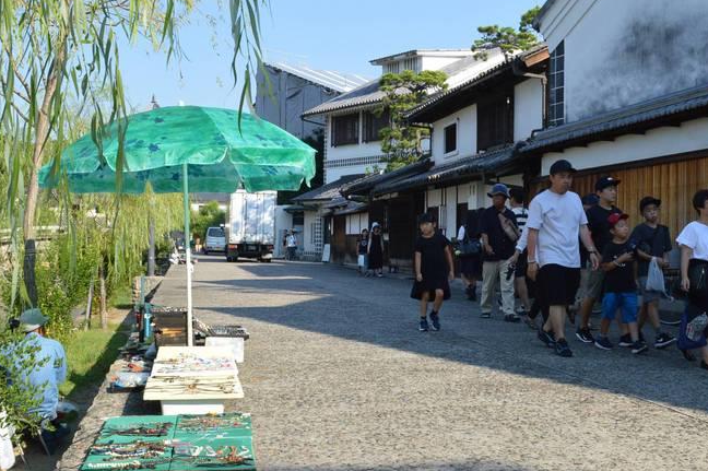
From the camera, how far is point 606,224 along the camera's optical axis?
30.9 feet

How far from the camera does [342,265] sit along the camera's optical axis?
39101 millimetres

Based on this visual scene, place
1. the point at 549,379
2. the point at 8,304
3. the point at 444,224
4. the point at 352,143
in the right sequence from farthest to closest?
the point at 352,143 → the point at 444,224 → the point at 8,304 → the point at 549,379

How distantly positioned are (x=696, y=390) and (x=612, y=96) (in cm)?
1076

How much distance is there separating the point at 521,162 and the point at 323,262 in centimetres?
2436

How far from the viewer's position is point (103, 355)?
11822mm

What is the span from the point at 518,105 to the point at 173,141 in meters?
16.2

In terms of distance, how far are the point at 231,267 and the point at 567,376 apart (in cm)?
2675

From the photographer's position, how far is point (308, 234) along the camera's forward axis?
48.0 meters

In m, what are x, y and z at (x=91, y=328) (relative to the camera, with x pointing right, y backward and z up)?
(-4.47, -15.06, -1.58)

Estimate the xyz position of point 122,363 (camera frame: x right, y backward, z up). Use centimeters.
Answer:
(-194, -744, -107)

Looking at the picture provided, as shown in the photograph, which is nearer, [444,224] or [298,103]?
[444,224]

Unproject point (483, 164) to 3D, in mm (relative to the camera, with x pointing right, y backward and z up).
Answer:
(2871, -19112, 1574)

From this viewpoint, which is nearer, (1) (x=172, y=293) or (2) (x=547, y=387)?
(2) (x=547, y=387)

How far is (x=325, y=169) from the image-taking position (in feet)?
147

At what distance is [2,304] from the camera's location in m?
11.8

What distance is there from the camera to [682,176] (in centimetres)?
1264

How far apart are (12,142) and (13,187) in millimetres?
164

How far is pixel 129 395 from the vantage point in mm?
6458

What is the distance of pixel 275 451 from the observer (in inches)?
186

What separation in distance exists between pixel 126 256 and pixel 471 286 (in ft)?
21.5

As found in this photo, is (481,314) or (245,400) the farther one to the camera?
(481,314)

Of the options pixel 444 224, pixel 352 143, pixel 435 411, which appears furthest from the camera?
pixel 352 143
